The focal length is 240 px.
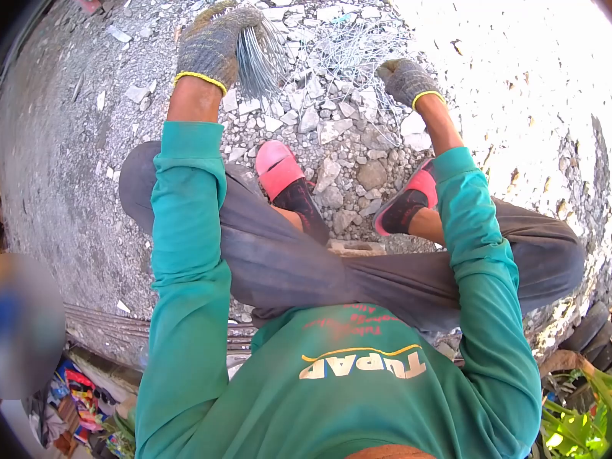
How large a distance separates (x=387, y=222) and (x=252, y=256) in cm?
41.0

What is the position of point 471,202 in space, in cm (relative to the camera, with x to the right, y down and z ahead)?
(23.0, -4.0, 26.8)

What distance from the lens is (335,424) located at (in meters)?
0.14

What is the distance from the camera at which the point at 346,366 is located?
0.711 feet

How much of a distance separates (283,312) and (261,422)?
0.786 ft

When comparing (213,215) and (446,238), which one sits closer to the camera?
(213,215)

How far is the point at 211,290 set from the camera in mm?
258

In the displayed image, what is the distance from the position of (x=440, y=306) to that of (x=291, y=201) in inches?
16.78

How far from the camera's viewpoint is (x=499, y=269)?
231 mm

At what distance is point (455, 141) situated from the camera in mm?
282

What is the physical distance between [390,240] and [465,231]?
0.41m

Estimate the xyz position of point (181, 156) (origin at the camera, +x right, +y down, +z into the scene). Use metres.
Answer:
(-0.126, -0.073, 0.206)

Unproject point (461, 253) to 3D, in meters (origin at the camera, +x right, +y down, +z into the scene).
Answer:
(0.230, 0.035, 0.294)

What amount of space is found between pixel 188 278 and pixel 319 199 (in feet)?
1.52

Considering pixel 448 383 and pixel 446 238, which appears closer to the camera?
pixel 448 383

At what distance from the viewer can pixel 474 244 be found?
0.27 metres

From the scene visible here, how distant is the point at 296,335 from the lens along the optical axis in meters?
0.29

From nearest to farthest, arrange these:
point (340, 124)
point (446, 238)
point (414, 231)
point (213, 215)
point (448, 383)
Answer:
point (448, 383) < point (213, 215) < point (446, 238) < point (414, 231) < point (340, 124)

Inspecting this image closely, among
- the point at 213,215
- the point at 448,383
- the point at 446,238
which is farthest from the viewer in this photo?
the point at 446,238

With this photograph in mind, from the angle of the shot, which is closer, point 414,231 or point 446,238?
point 446,238

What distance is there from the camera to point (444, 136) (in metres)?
0.28

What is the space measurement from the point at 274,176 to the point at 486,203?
498mm

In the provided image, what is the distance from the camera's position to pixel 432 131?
0.996 ft
